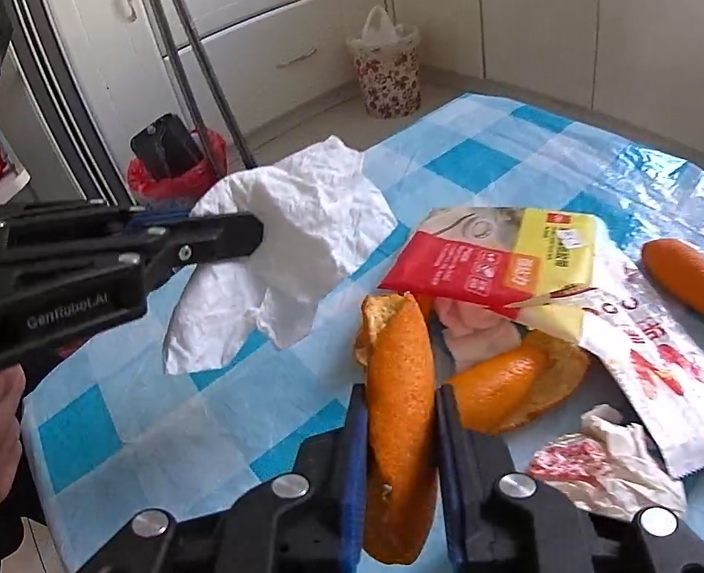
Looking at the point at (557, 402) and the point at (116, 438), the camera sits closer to the point at (557, 402).
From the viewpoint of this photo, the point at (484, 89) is 130.4 cm away.
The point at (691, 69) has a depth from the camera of 73.4 cm.
